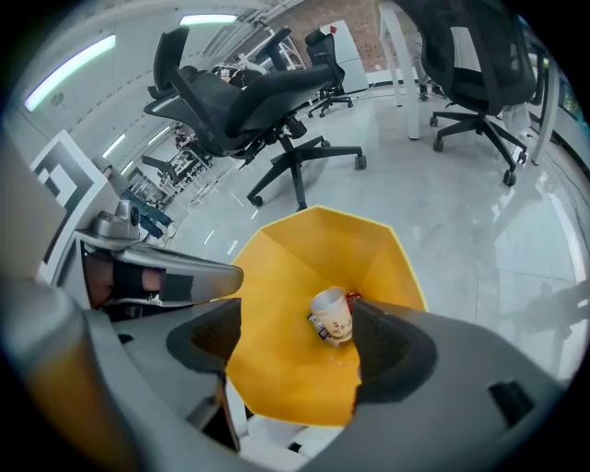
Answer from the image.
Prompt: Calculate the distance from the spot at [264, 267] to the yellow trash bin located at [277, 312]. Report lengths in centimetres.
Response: 9.1

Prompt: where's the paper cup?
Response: The paper cup is inside the bin, between the gripper's fingers in the view.

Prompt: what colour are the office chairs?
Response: Black

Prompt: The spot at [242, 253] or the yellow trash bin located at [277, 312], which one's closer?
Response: spot at [242, 253]

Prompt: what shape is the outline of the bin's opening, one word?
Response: Octagon

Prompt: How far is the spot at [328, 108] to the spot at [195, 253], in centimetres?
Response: 234.7

